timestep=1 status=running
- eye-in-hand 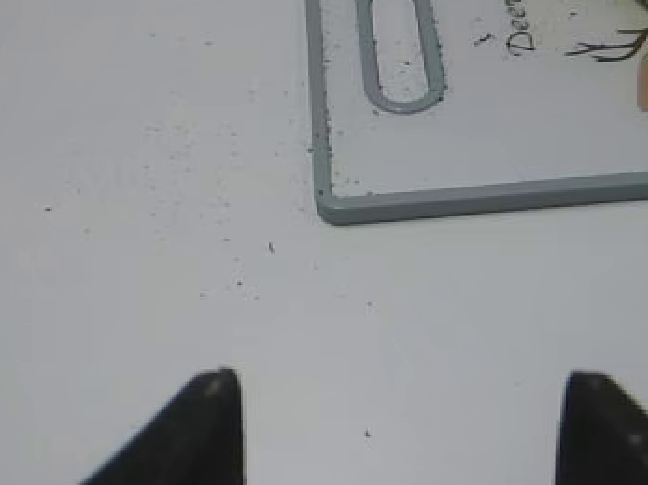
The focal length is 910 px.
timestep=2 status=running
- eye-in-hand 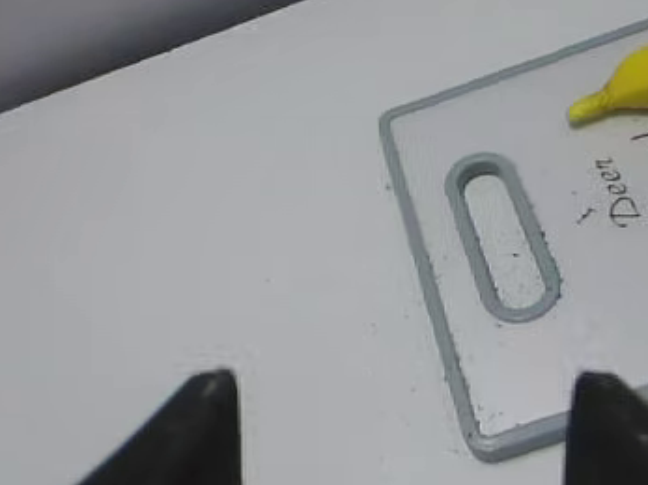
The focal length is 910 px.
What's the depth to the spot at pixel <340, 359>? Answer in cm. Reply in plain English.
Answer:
Depth: 46.3 centimeters.
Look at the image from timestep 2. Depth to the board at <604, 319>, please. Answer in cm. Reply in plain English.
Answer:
The camera is 41.8 centimeters from the board at <604, 319>.
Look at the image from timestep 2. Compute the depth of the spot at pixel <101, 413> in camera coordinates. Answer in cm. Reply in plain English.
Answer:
Looks like 49.9 centimeters.
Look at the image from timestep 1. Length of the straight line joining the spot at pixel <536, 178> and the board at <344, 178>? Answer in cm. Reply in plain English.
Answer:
Approximately 8.6 centimeters.
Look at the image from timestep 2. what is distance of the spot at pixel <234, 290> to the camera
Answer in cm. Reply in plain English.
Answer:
The spot at pixel <234, 290> sits about 51.4 centimeters away.
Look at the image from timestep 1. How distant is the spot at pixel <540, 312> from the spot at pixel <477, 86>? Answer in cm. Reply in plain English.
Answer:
Around 12.6 centimeters, point to point.
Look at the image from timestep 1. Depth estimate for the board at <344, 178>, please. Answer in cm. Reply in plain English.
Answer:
Looks like 41.2 centimeters.
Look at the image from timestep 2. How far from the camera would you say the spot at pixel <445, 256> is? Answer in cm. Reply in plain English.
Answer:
Around 46.9 centimeters.
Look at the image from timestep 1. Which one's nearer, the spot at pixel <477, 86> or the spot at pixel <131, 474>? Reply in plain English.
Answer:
The spot at pixel <131, 474> is in front.
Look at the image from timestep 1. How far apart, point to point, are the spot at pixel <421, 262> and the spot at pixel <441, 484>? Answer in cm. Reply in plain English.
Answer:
Best guess: 9.7 centimeters.
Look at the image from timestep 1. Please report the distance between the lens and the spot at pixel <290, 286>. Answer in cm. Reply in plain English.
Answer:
It's roughly 38.6 centimeters from the lens.
